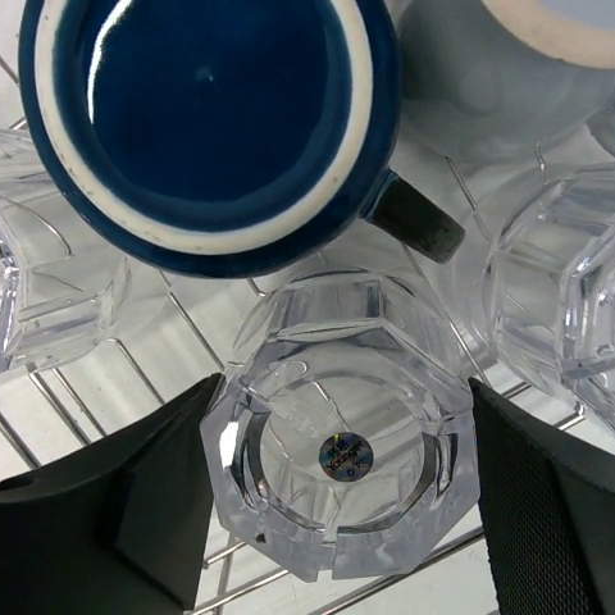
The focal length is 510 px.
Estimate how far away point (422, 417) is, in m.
0.122
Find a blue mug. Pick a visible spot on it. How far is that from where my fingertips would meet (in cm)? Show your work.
Where the fingertips would meet: pixel (342, 376), depth ≈ 14.9 cm
Blue mug: pixel (218, 133), depth ≈ 10.7 cm
Forward = object depth - fingertip depth = 10.7 - 14.9 = -4.2 cm
Right of the fingertips ≈ -2.6 cm
Down from the fingertips ≈ -5.6 cm
Straight-line distance = sqrt(forward^2 + right^2 + down^2) = sqrt((-4.2)^2 + (-2.6)^2 + (-5.6)^2) = 7.5 cm
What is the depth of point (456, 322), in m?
0.226
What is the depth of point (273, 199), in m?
0.108
